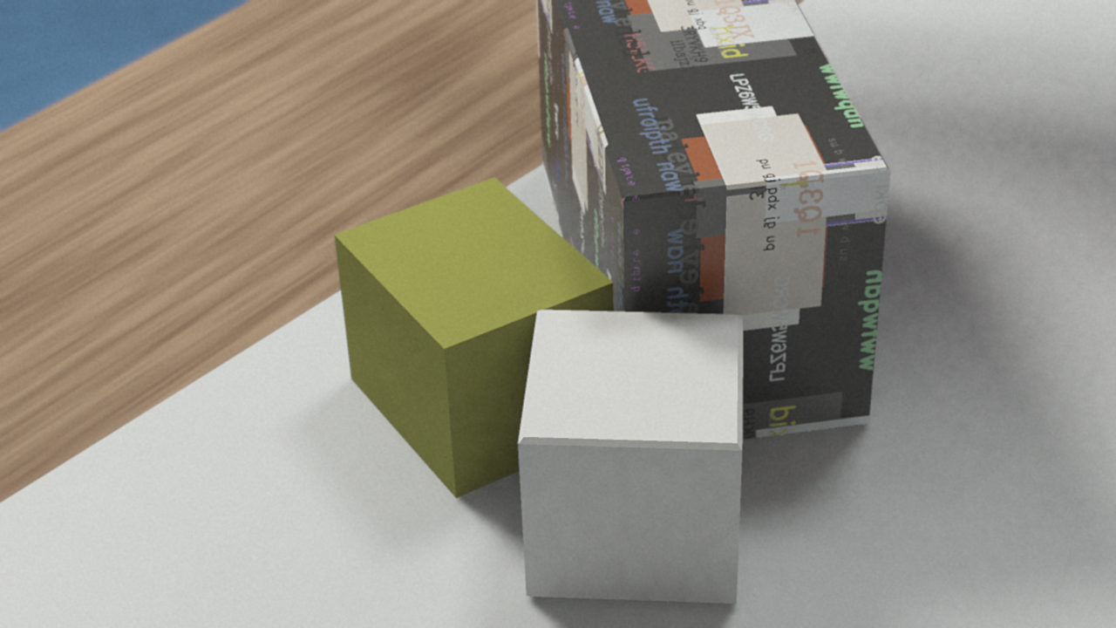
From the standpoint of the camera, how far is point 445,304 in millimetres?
469

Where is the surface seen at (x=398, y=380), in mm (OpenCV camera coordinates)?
(-39, 16, 489)

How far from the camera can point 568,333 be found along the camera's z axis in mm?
455

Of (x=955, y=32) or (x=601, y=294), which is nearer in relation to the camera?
(x=601, y=294)

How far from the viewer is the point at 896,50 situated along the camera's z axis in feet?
2.144

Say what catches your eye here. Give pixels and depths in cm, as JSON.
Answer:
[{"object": "box", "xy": [723, 187], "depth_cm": 45.0}, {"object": "cube", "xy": [633, 456], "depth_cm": 42.6}]

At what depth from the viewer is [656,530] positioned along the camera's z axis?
1.438ft

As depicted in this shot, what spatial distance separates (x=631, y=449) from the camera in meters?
0.425

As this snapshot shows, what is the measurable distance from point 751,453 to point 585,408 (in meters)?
0.074

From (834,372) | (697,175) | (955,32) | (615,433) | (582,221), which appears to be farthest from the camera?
(955,32)

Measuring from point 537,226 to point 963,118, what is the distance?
18.5 centimetres

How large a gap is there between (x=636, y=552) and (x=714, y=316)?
5.8 cm

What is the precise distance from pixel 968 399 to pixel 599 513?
0.122 meters

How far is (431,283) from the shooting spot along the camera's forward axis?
18.73 inches

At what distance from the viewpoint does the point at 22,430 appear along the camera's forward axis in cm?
51.2

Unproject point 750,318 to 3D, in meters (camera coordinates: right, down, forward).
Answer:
(0.046, 0.001, 0.474)

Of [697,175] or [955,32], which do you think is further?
[955,32]

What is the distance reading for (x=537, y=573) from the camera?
44.9 centimetres
